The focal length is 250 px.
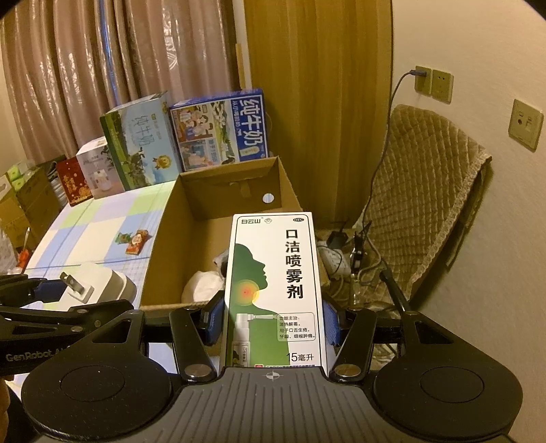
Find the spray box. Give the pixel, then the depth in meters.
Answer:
[276, 289], 0.128 meters

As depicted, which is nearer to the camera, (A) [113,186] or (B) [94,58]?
(A) [113,186]

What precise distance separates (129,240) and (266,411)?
60.4cm

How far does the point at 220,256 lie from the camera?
45.0 centimetres

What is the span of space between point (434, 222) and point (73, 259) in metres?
0.94

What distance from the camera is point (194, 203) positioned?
1.748 ft

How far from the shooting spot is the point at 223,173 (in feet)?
1.64

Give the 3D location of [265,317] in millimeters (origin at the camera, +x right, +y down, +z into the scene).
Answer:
(-3, 39, 118)

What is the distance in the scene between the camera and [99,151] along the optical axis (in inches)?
24.22

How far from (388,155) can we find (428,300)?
52.6cm

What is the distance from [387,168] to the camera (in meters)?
0.79

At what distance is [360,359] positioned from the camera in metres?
0.06

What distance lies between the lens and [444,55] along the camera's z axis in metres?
0.43

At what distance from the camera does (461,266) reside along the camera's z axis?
23.09 inches

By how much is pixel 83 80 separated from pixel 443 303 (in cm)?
219.9

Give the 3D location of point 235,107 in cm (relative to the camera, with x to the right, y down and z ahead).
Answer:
(-10.4, -35.7, 64.4)

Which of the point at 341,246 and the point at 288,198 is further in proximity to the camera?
the point at 341,246

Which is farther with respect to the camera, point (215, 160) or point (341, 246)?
point (341, 246)
